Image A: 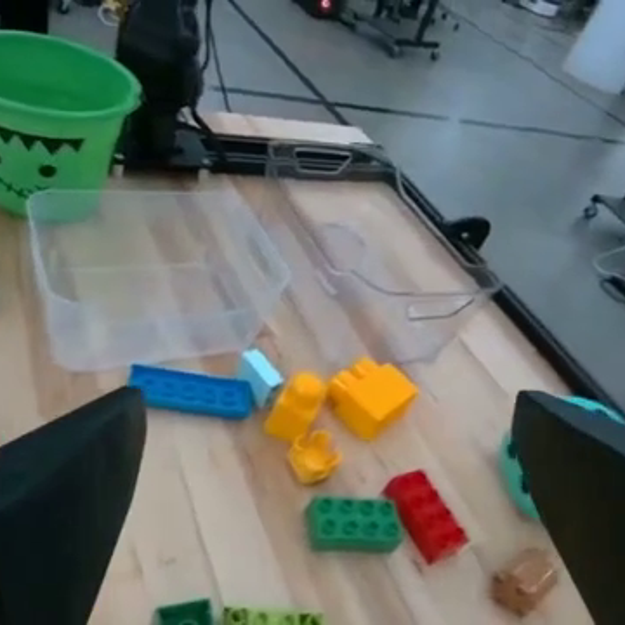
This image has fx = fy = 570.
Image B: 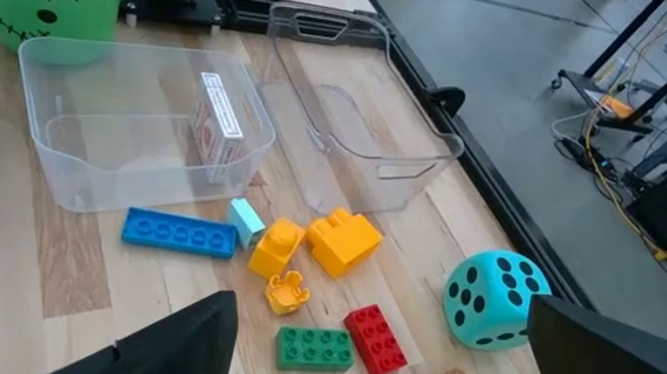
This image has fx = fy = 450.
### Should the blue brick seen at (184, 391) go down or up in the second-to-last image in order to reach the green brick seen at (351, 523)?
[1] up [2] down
[2] down

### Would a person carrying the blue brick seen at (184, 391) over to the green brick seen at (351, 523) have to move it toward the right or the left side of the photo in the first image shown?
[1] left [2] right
[2] right

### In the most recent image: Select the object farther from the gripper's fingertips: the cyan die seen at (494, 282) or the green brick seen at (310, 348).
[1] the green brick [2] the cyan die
[2] the cyan die

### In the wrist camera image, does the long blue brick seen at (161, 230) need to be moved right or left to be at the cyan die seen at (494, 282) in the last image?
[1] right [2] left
[1] right

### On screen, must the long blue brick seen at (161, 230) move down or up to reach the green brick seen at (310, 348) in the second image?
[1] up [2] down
[2] down

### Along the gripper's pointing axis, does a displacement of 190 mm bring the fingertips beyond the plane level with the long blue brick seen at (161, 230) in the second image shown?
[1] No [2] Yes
[1] No

